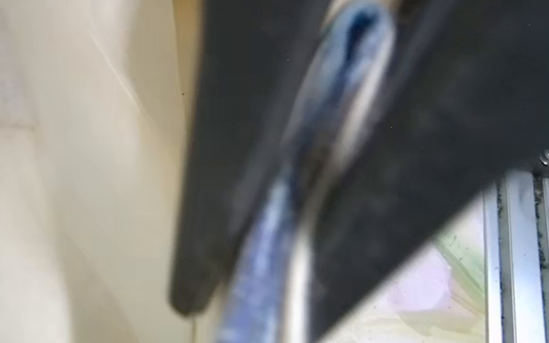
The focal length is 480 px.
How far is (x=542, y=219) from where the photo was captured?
42.8 cm

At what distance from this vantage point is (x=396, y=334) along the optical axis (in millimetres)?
351

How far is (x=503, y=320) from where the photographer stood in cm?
37.8

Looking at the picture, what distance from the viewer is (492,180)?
0.052m
